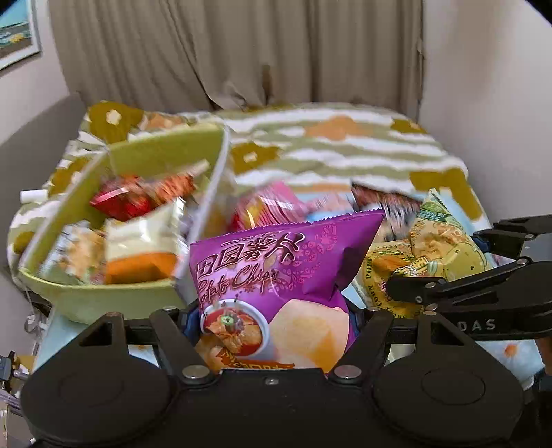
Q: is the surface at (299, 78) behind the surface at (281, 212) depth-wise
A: Yes.
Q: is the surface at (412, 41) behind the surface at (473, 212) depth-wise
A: Yes.
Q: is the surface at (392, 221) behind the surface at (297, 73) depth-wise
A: No.
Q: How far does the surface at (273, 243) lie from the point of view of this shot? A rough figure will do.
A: 5 inches.
